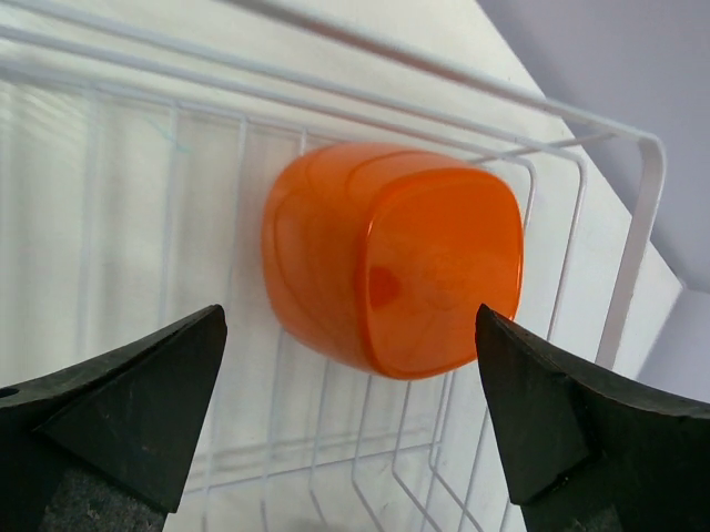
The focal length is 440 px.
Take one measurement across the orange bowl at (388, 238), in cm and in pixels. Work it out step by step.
Real span ≈ 12.3 cm
Edges: (262, 234), (520, 286)
Span in pixels = √((520 − 262)² + (286 − 234)²) = 263 px
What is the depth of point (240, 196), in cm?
21.8
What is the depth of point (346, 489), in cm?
30.3
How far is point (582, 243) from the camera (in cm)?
37.7
